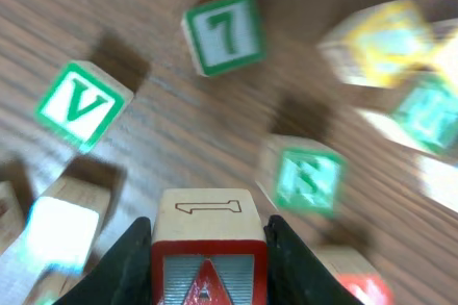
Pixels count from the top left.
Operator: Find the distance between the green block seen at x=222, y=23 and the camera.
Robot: 5.8 inches
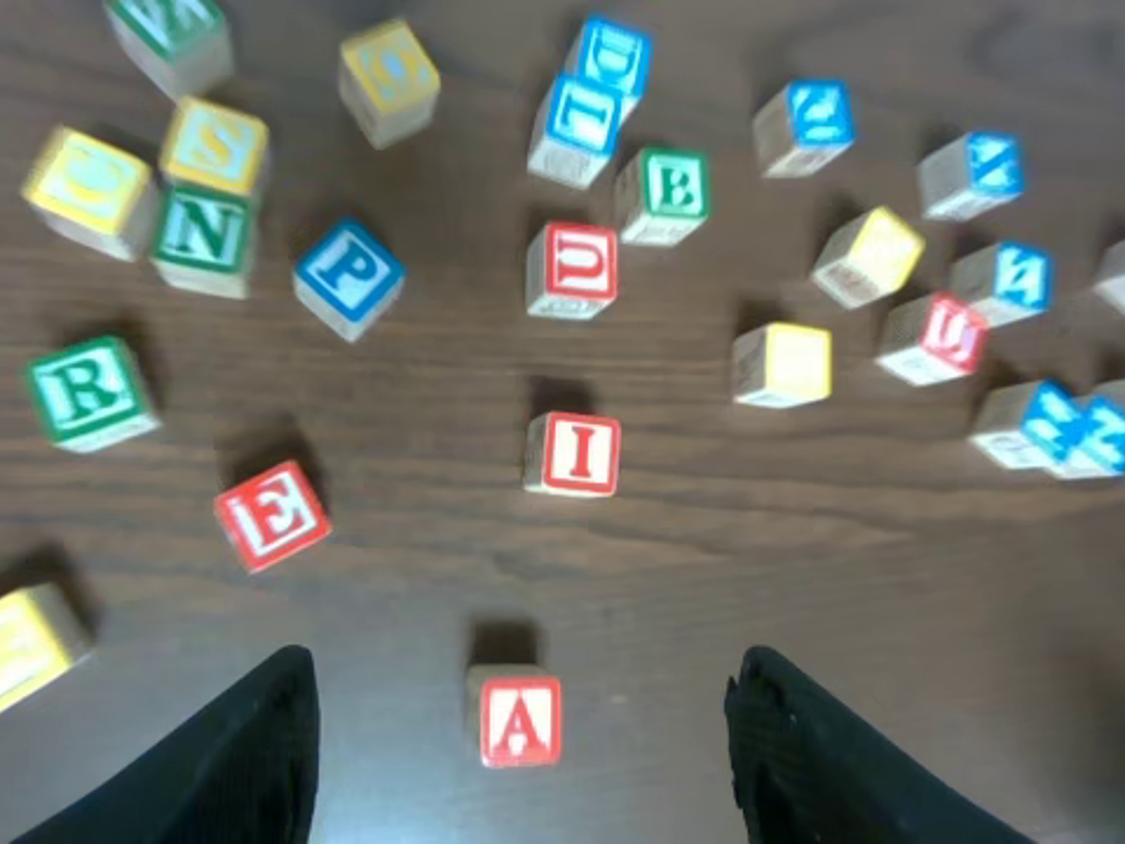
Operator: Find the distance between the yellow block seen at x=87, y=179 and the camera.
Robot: 10.2 inches
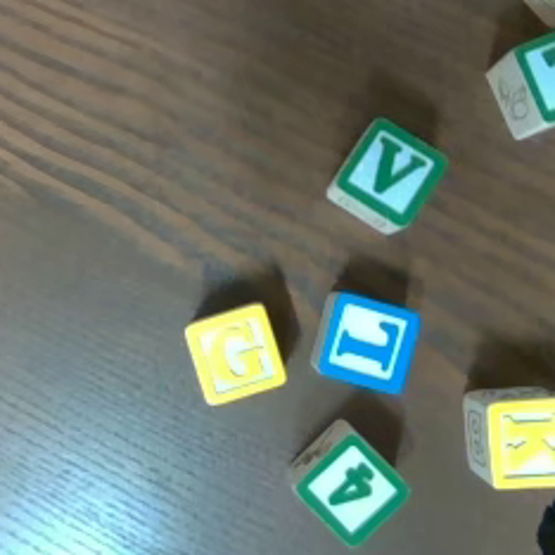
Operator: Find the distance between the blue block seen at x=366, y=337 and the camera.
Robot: 10.7 inches
